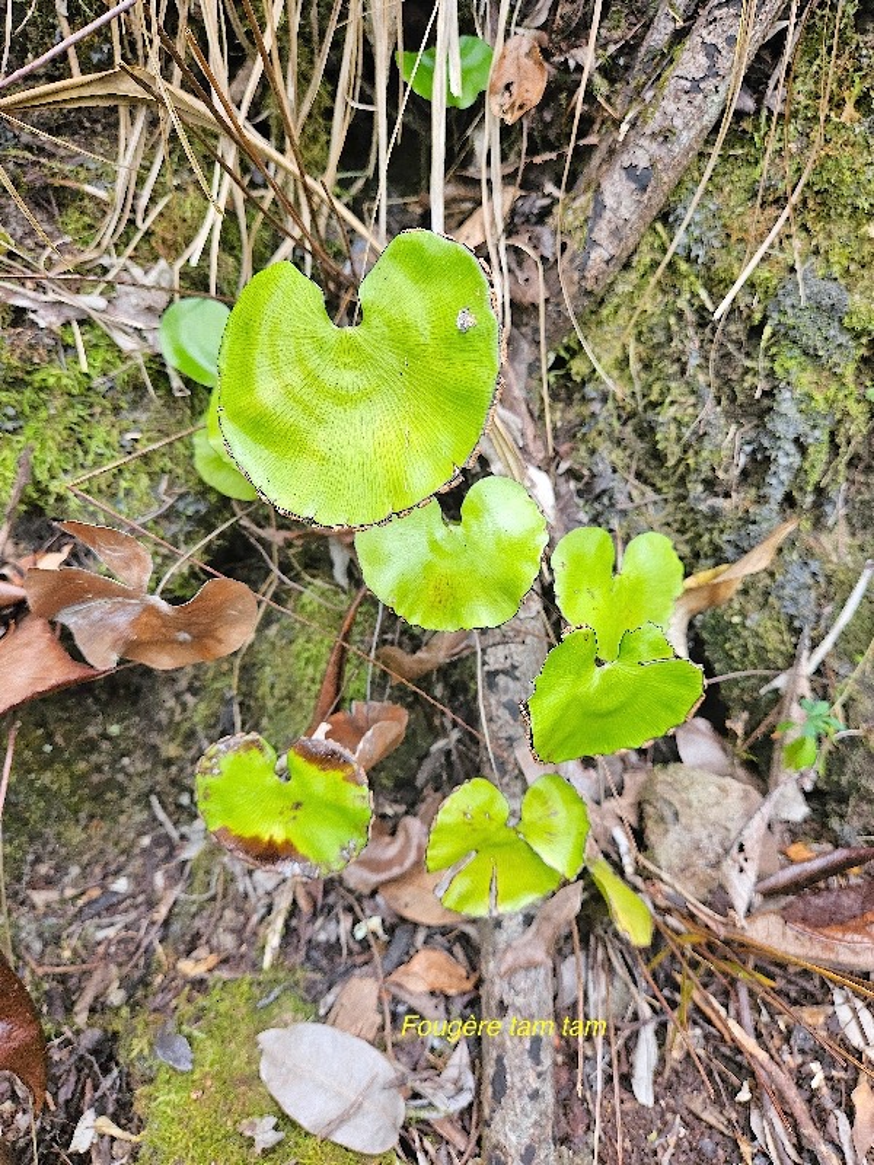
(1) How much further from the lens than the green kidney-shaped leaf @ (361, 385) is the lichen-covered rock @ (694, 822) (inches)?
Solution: Depth difference is 2.1 inches.
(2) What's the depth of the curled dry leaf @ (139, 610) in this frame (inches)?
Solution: The depth is 8.2 inches.
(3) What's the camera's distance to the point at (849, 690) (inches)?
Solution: The point at (849, 690) sits about 9.5 inches away.
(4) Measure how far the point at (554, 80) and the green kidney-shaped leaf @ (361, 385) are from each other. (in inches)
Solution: Approximately 4.4 inches.
